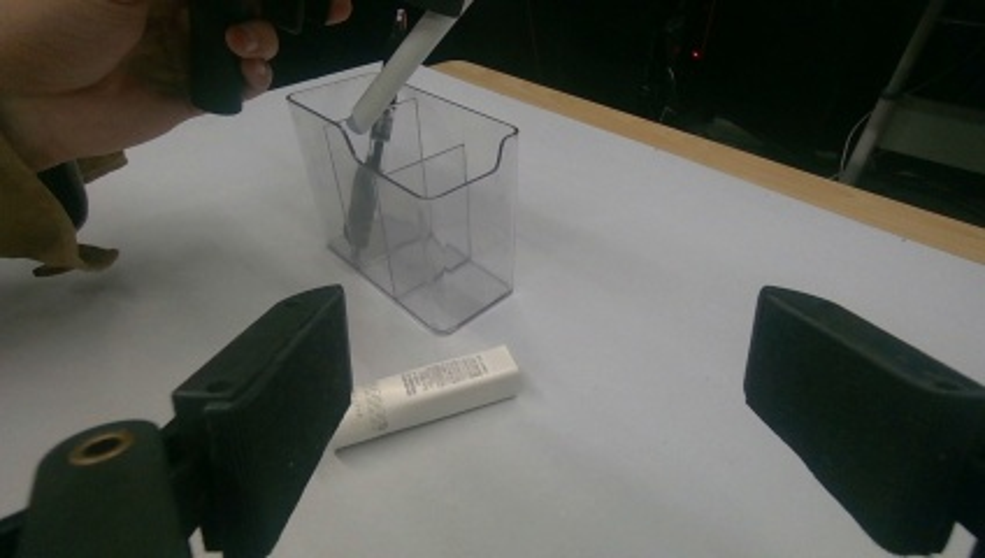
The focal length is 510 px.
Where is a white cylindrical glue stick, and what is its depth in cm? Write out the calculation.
Location: (465, 382)
Edges: (413, 369), (428, 418)
Apparent span = sqrt((428 - 413)^2 + (418 - 369)^2) = 51 px
Real span ≈ 2.3 cm
Distance from the camera = focal length * real span / apparent span = 510 * 2.3 / 51 = 23.0 cm
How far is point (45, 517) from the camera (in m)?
0.044
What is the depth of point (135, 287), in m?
0.309
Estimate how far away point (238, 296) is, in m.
0.303
